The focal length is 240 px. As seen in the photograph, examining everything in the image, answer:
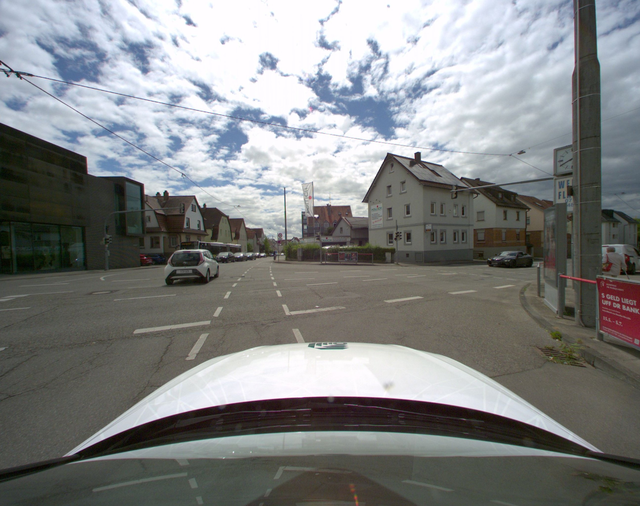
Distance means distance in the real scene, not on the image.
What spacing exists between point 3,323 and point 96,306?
1.44m

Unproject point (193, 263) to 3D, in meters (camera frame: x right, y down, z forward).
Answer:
(-5.19, 0.48, 9.46)

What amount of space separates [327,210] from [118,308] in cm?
6129

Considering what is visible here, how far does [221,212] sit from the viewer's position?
55.0 metres

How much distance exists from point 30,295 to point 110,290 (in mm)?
1906

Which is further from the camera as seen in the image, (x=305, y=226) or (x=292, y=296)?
(x=305, y=226)

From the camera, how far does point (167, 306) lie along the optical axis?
5951mm

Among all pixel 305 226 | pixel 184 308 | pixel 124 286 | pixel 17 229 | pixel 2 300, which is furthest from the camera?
pixel 305 226

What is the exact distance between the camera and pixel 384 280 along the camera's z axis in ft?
36.4

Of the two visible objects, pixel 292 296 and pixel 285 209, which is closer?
pixel 292 296

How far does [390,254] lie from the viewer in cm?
2445

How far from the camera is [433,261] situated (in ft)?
85.9

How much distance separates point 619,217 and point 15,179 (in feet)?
375

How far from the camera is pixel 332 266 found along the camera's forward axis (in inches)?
836

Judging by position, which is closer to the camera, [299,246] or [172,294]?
[172,294]

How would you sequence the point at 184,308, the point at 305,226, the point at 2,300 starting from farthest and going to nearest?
the point at 305,226, the point at 2,300, the point at 184,308

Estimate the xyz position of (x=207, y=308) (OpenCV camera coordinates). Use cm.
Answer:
(-287, 137, 586)

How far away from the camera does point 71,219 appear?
19.9 meters

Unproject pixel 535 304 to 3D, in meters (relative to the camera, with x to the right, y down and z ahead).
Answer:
(5.87, 1.44, 6.65)

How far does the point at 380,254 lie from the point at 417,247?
15.0 feet

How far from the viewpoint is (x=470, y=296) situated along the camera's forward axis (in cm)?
816

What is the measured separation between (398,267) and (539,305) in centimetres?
1207

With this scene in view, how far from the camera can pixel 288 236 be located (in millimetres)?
31922
